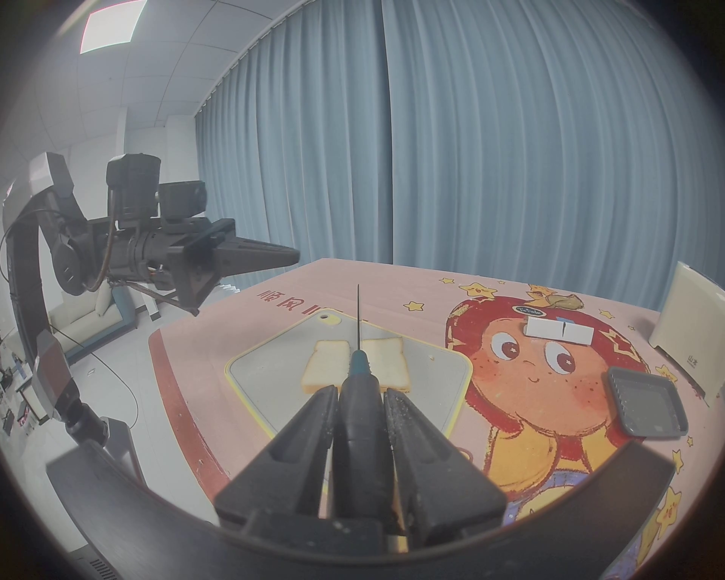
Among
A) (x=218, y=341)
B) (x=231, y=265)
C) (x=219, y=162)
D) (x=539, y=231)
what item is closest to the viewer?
(x=231, y=265)

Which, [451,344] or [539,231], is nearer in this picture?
[451,344]

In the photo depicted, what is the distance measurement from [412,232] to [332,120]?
2.858ft

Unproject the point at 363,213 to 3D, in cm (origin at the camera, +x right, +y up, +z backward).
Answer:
(0.2, 45.1, -110.9)

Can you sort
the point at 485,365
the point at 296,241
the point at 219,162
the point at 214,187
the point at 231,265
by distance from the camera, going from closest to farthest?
1. the point at 231,265
2. the point at 485,365
3. the point at 296,241
4. the point at 219,162
5. the point at 214,187

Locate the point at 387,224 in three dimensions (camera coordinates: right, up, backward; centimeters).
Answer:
(14.1, 36.7, -105.9)

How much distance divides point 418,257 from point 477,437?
0.989m

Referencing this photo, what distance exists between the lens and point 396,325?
11.57 inches

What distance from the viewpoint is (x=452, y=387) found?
6.97 inches

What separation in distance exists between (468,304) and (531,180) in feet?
2.586

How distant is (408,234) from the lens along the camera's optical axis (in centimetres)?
101.0

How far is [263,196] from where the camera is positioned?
1531 millimetres

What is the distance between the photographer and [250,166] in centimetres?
148.7

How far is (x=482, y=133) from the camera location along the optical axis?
63.9 centimetres

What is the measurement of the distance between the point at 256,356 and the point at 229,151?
2460 mm

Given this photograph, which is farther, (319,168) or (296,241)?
(296,241)

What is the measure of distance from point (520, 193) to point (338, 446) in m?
1.052

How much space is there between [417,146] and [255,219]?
1582 mm

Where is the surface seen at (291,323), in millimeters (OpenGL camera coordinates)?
(-119, -55, -313)

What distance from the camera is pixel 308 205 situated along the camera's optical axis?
1.319m

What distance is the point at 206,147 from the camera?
1.812 metres

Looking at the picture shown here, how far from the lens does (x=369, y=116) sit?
83.6 centimetres

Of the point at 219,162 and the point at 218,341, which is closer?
the point at 218,341
